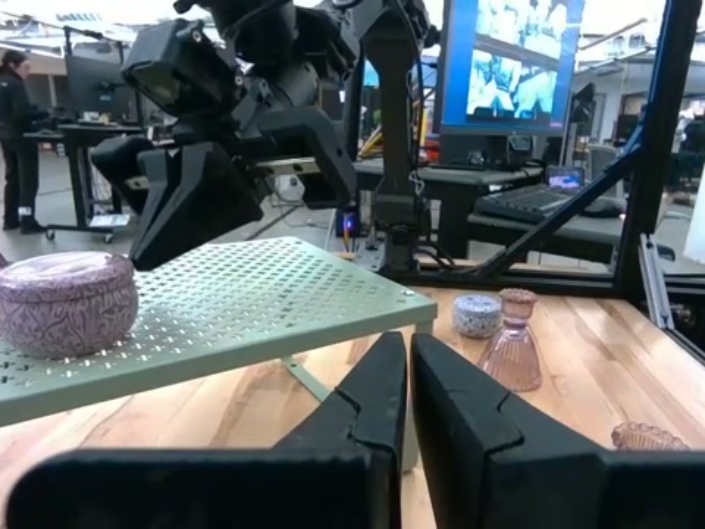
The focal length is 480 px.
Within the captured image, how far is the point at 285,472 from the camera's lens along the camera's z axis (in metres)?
0.036

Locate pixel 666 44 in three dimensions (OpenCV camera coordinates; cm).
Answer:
(41.6, -29.1, 61.5)

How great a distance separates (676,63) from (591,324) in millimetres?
365

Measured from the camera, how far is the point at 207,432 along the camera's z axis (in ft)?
1.275

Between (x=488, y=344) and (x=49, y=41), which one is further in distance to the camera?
(x=49, y=41)

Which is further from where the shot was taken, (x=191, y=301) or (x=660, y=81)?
(x=660, y=81)

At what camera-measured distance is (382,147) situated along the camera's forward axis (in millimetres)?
682

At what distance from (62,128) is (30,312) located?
3.798 metres

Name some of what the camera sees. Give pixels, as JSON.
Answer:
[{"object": "person", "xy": [8, 94]}]

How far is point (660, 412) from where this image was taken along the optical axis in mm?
438

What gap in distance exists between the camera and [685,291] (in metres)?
0.730

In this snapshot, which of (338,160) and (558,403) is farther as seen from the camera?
(558,403)

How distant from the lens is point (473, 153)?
107.6 centimetres

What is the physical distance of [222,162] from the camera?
0.892 ft

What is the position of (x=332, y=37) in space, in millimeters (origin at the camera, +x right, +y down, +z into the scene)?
(-15, -173, 363)

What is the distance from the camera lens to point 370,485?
3.7 cm

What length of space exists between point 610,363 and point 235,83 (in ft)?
1.588

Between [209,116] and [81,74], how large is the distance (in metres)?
4.302
